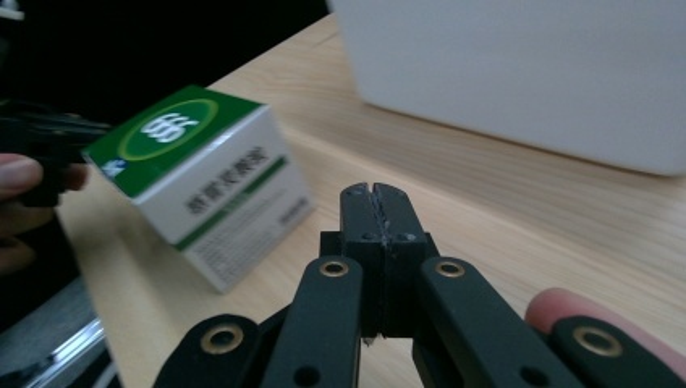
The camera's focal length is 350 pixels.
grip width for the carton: 3 in
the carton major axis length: 4 in
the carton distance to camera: 6 in
